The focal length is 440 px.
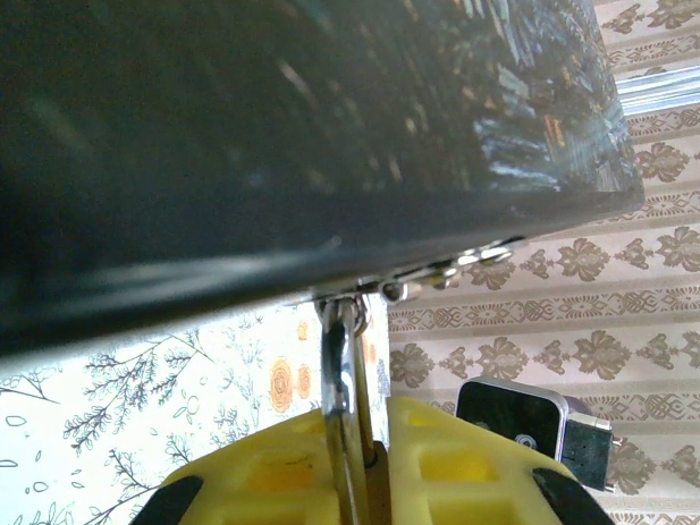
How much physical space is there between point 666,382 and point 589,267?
0.181 meters

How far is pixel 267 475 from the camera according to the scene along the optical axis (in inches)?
2.80

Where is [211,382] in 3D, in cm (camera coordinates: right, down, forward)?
(-7.3, 6.3, 23.3)

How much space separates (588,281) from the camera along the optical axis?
641 millimetres

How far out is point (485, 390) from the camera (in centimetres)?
18.2

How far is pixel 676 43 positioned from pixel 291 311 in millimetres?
674

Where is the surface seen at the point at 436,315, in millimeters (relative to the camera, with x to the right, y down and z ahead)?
(136, 84, 693)

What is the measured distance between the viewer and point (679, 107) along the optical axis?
675 mm

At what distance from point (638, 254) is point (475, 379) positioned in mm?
575

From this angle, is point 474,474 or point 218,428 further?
point 218,428

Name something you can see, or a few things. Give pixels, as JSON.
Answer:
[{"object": "silver shackle", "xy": [345, 367]}]

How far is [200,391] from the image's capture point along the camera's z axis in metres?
0.223

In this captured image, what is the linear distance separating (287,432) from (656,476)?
0.662 meters

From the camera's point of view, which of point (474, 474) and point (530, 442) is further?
point (530, 442)

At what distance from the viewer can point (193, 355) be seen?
22.1 centimetres

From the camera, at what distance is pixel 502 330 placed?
65.7cm

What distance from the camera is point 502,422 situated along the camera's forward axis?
178 millimetres

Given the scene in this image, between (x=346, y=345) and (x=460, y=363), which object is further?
(x=460, y=363)
